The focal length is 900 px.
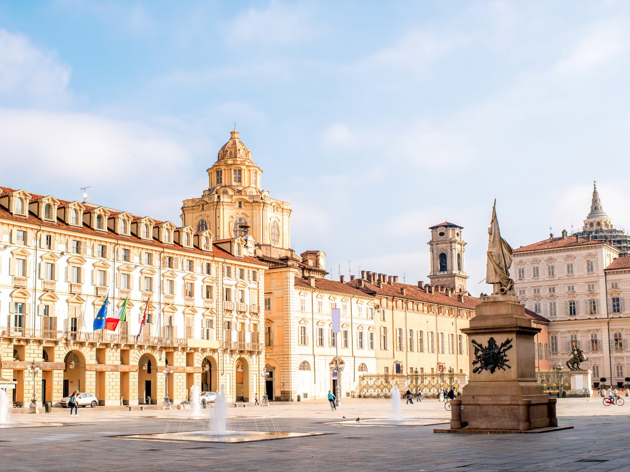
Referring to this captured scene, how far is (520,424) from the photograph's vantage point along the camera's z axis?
26133 mm

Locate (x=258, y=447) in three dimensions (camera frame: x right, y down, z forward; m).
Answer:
(-1.48, 5.54, 23.43)

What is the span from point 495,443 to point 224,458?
22.9ft

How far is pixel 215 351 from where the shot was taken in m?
79.5

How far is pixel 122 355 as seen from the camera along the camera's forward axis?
71441mm

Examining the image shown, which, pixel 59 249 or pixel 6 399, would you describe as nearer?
pixel 6 399

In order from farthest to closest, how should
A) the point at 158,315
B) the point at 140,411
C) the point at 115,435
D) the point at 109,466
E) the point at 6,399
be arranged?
the point at 158,315, the point at 140,411, the point at 6,399, the point at 115,435, the point at 109,466

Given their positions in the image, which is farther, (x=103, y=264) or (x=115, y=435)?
(x=103, y=264)

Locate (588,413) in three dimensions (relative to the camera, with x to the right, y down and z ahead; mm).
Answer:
(13322, 8667, 44349)

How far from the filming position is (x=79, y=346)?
66723mm

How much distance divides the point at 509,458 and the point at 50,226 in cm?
5228

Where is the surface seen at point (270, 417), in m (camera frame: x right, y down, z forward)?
(-2.34, 9.46, 46.82)

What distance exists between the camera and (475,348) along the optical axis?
1087 inches

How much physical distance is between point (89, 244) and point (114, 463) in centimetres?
5132

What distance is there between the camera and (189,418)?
45903mm

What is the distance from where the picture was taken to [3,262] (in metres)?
61.8

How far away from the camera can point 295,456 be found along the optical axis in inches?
810

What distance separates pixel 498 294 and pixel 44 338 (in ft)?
144

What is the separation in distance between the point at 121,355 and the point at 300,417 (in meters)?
29.4

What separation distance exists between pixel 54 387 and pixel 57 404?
4.14 feet

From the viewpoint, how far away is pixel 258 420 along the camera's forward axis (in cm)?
4293

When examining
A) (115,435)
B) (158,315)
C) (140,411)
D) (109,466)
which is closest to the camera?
(109,466)

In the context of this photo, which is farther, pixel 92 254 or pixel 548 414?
pixel 92 254
